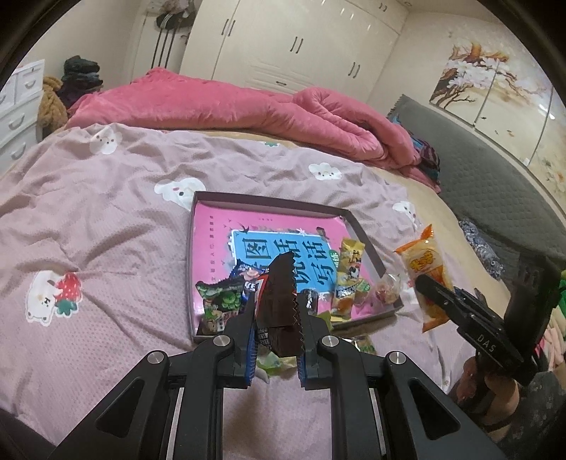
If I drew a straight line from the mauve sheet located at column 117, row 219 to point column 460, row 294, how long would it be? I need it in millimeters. 437
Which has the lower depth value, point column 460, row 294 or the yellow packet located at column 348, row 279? point column 460, row 294
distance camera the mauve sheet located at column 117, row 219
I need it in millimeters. 244
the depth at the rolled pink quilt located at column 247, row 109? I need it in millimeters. 627
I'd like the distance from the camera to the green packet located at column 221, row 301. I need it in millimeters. 201
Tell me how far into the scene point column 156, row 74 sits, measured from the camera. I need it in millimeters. 849
